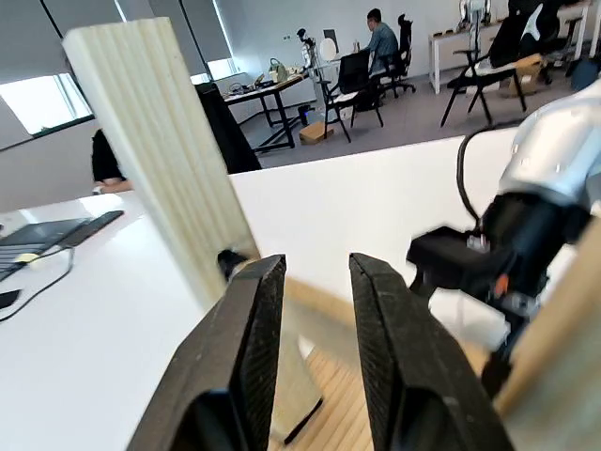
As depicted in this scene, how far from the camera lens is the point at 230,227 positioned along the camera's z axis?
13.5 centimetres

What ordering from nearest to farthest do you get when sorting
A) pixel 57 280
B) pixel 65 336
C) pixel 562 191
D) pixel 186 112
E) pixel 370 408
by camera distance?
pixel 370 408, pixel 186 112, pixel 562 191, pixel 65 336, pixel 57 280

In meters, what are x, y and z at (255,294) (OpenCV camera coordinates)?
(-0.013, 0.013, 0.069)

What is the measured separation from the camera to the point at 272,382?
7.7 cm

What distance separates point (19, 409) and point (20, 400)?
1.2 cm

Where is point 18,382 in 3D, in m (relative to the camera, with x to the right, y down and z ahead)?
(-0.312, 0.150, 0.299)

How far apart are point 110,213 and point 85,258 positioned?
0.778ft

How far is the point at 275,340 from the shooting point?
0.261ft

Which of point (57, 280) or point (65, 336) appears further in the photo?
point (57, 280)

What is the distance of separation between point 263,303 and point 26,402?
1.196ft

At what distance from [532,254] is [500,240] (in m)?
0.019

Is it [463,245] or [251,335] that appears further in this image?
[463,245]

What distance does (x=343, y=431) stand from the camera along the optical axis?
0.619 feet

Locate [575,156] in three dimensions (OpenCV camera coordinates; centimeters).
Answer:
(16.3, -5.3, 17.3)

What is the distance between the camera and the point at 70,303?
1.355 feet

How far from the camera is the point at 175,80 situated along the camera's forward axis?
0.113 m

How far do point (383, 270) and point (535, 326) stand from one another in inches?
1.79

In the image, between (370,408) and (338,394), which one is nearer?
(370,408)

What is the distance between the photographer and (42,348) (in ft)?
1.116

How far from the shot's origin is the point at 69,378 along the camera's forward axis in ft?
0.950

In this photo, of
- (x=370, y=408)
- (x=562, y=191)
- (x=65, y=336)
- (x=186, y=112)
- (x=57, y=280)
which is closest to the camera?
(x=370, y=408)

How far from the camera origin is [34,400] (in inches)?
10.78

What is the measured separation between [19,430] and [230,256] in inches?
11.88
